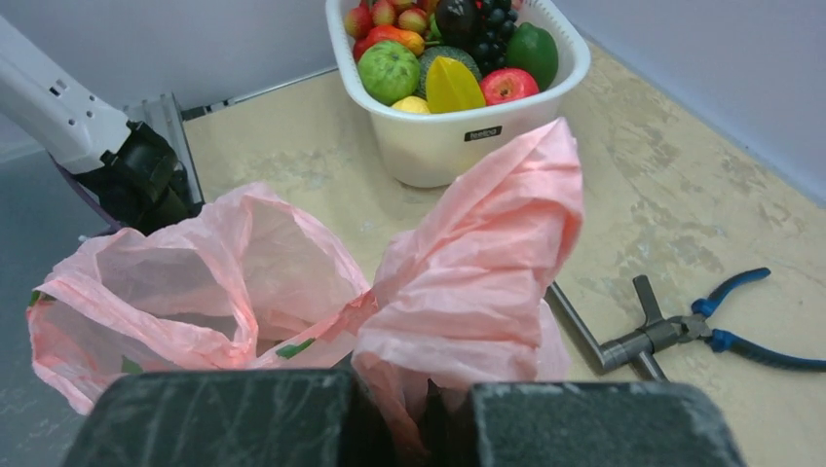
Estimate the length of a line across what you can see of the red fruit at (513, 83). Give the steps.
Real size ≈ 6.1 cm
Opposite edges: (482, 91), (533, 78)
Size in pixels = √((533 - 482)² + (91 - 78)²) = 53 px
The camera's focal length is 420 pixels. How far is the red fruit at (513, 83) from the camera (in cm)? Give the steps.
Distance = focal length · real size / size in pixels = 420 · 6.1 / 53 = 48.3 cm
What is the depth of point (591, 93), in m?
0.68
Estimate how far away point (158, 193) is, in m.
0.46
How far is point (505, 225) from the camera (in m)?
0.08
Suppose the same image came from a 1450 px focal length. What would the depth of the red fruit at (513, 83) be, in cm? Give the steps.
Distance = focal length · real size / size in pixels = 1450 · 6.1 / 53 = 166.9 cm
